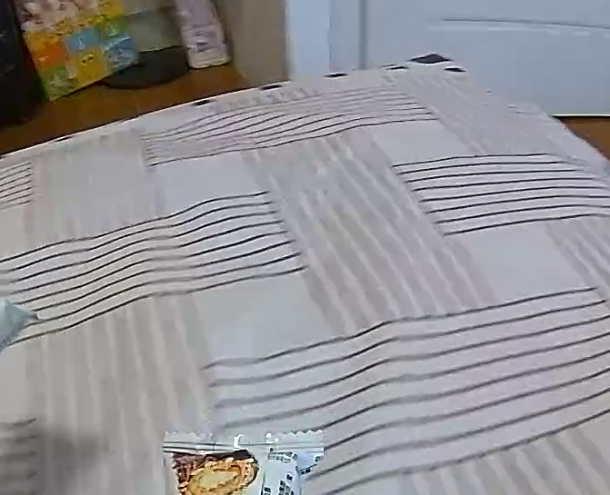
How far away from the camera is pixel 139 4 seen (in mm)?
1702

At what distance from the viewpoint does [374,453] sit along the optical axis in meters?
0.240

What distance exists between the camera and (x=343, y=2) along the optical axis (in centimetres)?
124.9

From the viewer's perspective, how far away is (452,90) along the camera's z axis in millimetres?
523

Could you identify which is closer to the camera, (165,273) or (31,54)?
(165,273)

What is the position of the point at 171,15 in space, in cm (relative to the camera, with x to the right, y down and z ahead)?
(-33.9, -64.7, 175.3)

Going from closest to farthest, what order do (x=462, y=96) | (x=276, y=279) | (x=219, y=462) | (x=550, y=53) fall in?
(x=219, y=462)
(x=276, y=279)
(x=462, y=96)
(x=550, y=53)

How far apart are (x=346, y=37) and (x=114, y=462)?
117.9 cm

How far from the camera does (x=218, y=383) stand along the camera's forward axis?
0.883ft

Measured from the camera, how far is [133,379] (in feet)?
0.892

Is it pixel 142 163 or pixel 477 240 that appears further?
pixel 142 163

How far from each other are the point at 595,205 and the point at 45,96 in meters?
1.513

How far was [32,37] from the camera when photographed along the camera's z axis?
151.1cm

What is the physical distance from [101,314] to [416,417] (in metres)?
0.153

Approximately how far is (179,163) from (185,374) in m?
0.187

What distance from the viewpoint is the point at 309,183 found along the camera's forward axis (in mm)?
392

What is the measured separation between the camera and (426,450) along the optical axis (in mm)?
241

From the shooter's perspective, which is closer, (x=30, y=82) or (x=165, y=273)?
(x=165, y=273)

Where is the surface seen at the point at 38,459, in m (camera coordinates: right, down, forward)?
(-0.104, 0.080, 0.239)

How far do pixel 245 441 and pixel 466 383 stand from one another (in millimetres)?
136

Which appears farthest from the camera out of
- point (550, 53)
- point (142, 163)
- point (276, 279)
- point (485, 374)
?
point (550, 53)

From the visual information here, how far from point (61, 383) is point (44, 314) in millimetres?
51

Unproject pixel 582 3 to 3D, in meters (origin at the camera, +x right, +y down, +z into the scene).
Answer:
(0.623, -0.577, 1.368)
